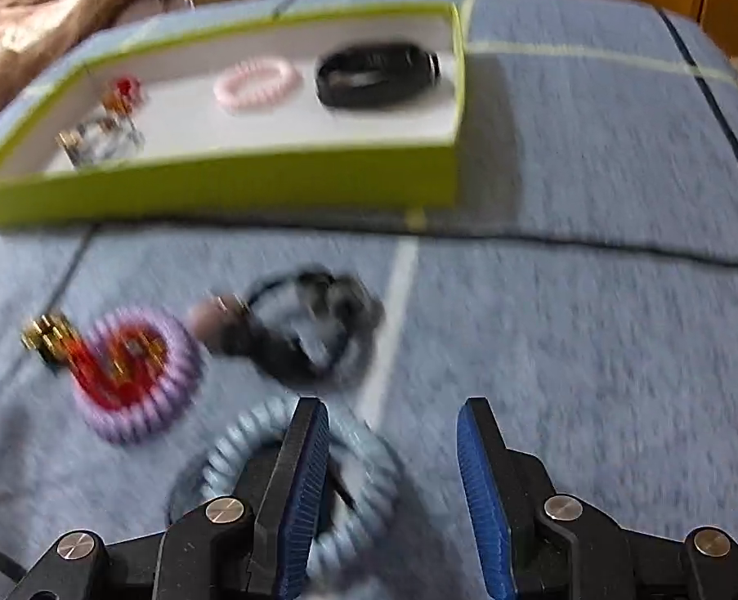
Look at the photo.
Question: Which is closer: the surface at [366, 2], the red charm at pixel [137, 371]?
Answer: That would be the red charm at pixel [137, 371].

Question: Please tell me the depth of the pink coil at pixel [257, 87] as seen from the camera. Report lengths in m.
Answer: The pink coil at pixel [257, 87] sits about 0.282 m away.

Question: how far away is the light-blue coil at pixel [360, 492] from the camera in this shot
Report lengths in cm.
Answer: Its depth is about 12.9 cm.

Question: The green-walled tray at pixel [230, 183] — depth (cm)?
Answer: Around 19.7 cm.

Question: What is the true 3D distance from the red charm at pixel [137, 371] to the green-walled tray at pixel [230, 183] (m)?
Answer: Roughly 0.084 m in a straight line.

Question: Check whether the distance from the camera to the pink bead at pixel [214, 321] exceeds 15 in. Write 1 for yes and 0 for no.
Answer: 0

